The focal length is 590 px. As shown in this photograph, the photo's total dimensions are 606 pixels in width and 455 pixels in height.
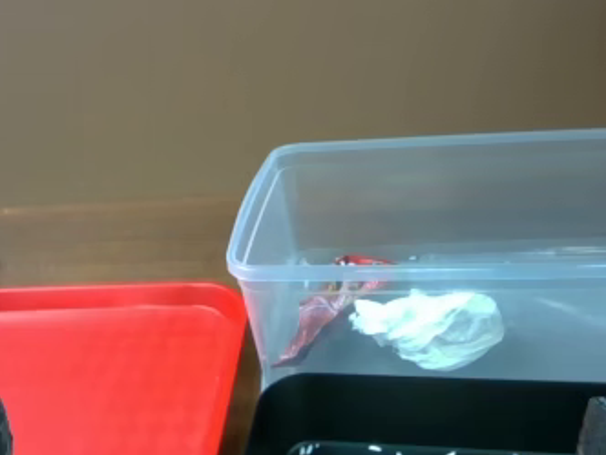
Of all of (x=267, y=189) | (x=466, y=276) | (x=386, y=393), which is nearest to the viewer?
(x=466, y=276)

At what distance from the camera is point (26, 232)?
0.603 metres

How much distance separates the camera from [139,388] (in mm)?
381

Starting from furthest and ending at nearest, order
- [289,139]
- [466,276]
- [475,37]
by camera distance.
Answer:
[289,139], [475,37], [466,276]

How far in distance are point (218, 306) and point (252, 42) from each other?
26.1cm

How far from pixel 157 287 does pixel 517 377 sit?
268 millimetres

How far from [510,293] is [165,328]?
254 mm

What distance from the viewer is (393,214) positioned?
46.5 centimetres

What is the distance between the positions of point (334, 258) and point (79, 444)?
230 mm

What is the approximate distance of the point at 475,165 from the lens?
438mm

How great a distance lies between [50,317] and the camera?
0.459 meters

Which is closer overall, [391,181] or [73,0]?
[391,181]

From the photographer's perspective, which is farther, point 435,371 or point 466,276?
point 435,371

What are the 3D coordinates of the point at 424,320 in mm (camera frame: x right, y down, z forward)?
(61, 47, 302)

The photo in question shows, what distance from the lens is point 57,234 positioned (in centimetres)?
59.2

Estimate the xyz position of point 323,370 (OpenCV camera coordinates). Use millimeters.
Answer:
(12, 79, 335)

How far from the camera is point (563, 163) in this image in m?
0.431

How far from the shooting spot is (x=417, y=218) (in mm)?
465

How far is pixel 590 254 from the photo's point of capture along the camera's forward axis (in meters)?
0.456

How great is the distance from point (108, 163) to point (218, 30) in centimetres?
19.1

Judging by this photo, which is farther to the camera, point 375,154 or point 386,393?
point 375,154

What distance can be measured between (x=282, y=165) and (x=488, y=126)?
0.254 m

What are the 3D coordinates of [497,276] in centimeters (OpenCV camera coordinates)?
(9.0, 2.3, 27.8)
